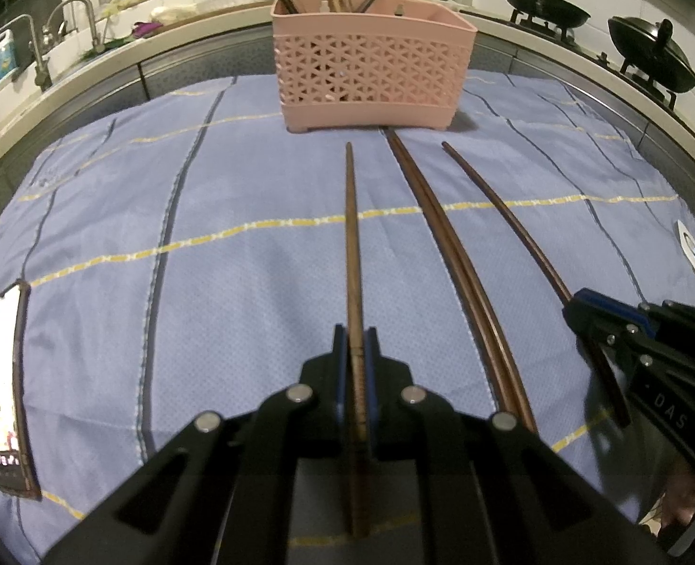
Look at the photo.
Input: Does the spot at [389, 376] or the spot at [137, 172] sit farther from the camera?
Output: spot at [137, 172]
Input: Does the spot at [494, 235] or the spot at [121, 364] sit farther from the camera?
Output: spot at [494, 235]
Input: Does the spot at [442, 375] or the spot at [370, 94] sit farther from the camera?
Output: spot at [370, 94]
Input: Guess how far the spot at [413, 32] is from the lens. (Unit: inches) Number only.
Output: 6.0
